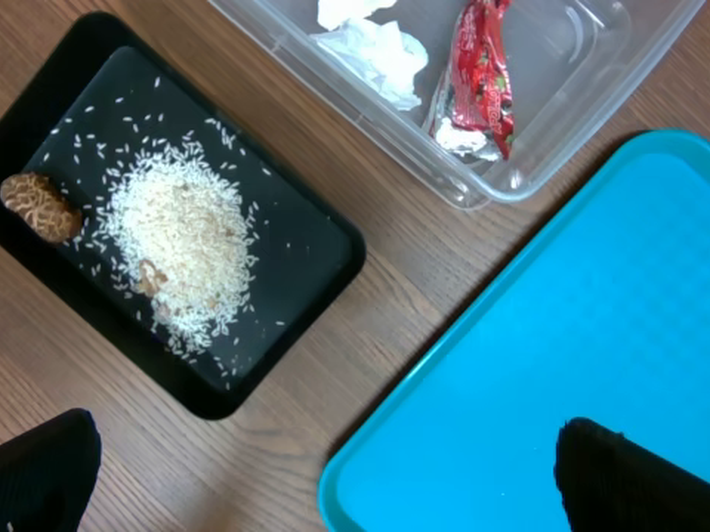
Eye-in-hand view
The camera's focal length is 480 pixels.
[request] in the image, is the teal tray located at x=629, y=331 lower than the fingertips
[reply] No.
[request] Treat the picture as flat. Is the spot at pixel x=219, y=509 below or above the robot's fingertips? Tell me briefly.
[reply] The spot at pixel x=219, y=509 appears below the robot's fingertips in the picture.
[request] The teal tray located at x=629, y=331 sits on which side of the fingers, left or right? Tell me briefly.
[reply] Easy: right.
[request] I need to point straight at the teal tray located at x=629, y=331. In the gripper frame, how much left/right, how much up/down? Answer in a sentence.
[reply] Shift 0.236 meters right and 0.139 meters down.
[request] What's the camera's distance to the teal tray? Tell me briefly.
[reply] 0.376 meters.
